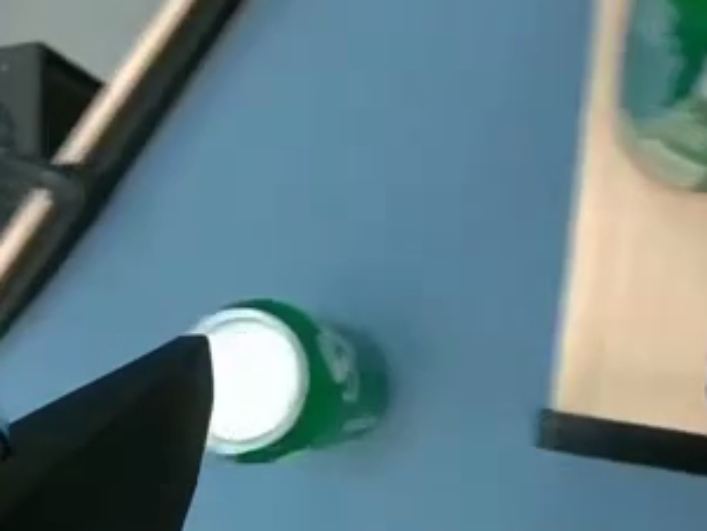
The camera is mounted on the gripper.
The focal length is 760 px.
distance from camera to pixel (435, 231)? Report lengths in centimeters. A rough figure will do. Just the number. 42
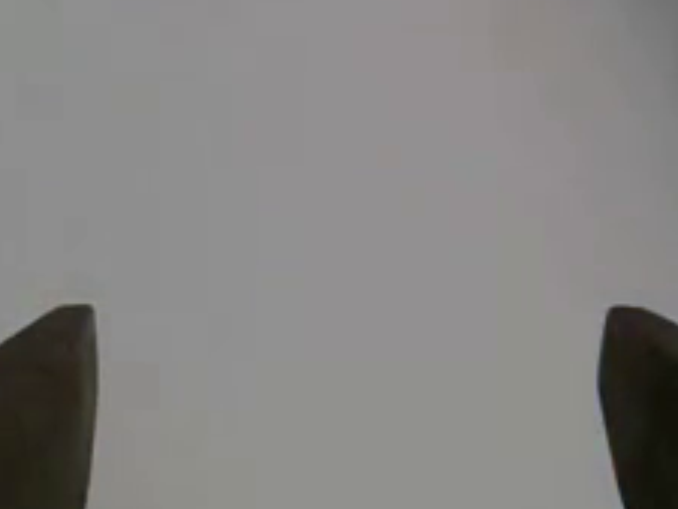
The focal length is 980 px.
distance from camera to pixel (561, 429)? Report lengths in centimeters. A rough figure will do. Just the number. 32
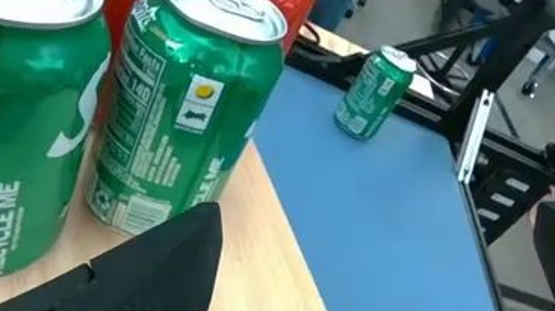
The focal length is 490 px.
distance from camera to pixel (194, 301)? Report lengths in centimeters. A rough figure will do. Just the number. 9
